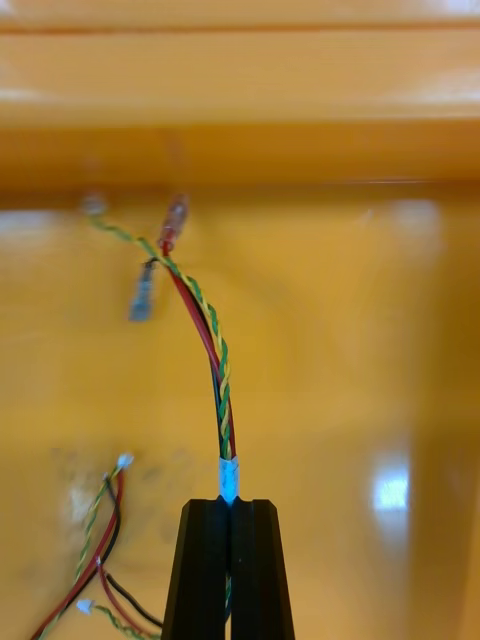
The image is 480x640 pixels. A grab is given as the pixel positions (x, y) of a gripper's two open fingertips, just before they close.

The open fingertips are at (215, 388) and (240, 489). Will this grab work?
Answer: Yes

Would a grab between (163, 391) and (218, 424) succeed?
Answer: No

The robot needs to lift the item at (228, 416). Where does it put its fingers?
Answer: [[179, 435], [274, 434]]

